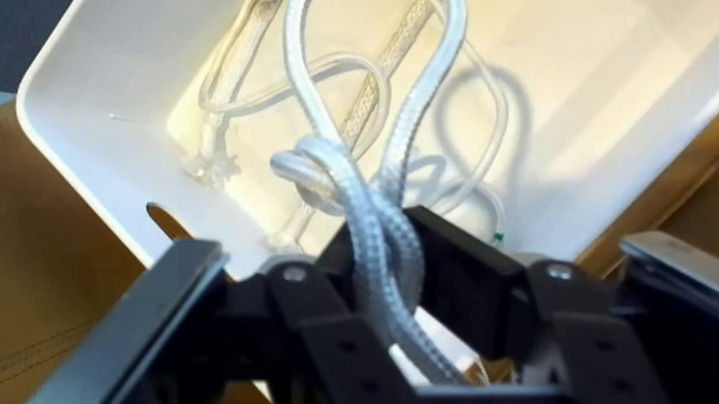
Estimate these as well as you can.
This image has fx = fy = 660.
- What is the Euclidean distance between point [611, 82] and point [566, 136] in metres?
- about 0.043 meters
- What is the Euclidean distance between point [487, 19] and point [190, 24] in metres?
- about 0.207 meters
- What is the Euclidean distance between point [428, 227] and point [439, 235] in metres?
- about 0.004 meters
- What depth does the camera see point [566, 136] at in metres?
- about 0.447 meters
